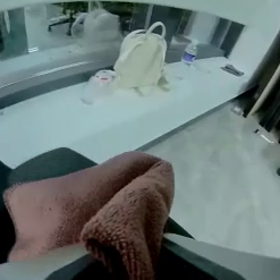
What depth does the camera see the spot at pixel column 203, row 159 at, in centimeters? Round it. 112 centimeters
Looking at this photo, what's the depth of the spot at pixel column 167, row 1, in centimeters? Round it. 56 centimeters
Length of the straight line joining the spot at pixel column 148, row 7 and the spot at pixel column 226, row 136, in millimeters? 1081 millimeters
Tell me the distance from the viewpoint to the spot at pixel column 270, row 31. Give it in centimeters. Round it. 107 centimeters
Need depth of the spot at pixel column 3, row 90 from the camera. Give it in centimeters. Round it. 56 centimeters
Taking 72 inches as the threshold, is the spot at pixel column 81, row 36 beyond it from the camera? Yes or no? no
